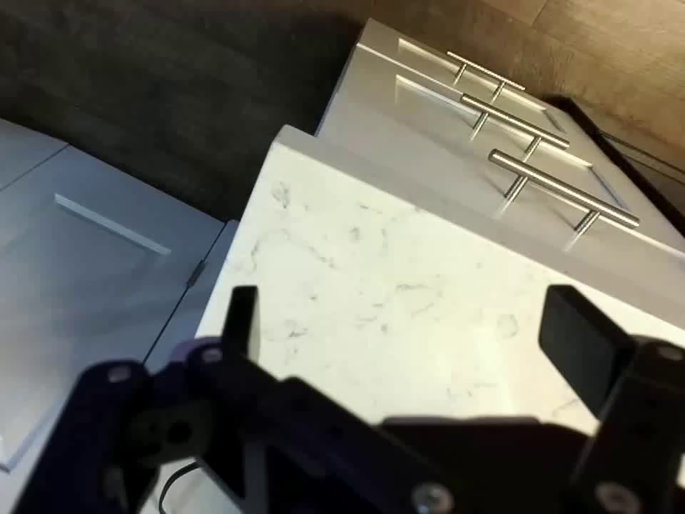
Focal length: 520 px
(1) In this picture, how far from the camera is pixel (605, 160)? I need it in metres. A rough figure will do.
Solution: Depth: 0.87 metres.
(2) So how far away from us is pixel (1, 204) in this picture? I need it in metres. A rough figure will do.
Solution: 1.11 metres.
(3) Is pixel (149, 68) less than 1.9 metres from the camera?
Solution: Yep
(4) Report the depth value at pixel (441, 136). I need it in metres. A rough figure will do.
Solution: The depth is 0.60 metres.
